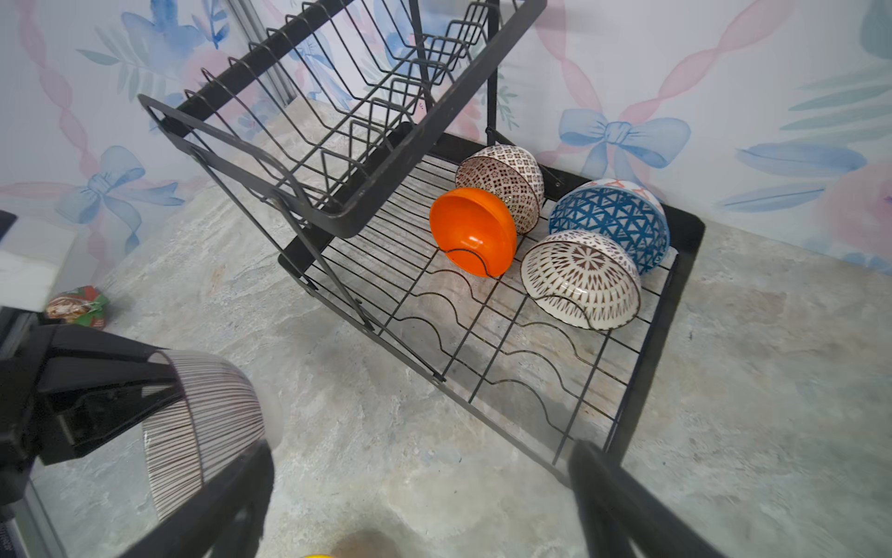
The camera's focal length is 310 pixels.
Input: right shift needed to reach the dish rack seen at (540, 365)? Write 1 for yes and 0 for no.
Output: 1
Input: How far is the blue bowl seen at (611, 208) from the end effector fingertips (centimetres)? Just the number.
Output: 31.3
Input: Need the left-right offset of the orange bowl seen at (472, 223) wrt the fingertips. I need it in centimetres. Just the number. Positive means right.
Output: +6.5
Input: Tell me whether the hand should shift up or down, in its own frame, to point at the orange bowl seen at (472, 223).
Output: down
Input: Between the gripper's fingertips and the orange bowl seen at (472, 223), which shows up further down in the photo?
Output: the gripper's fingertips
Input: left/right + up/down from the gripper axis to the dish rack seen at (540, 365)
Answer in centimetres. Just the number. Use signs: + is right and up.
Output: (+13.5, -14.9)
